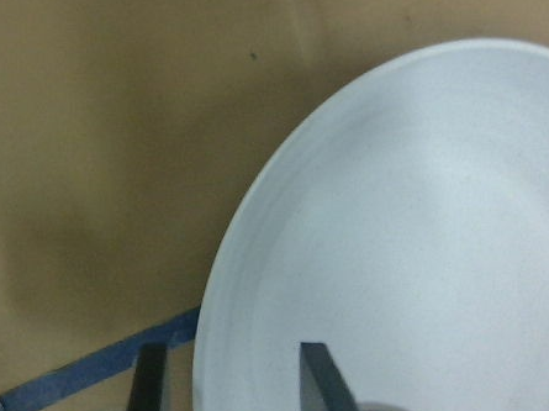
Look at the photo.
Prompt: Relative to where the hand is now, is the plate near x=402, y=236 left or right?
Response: Right.

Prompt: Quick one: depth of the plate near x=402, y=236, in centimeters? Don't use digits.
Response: Twenty centimetres.

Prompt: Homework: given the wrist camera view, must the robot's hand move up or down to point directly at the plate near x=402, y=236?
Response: Up.

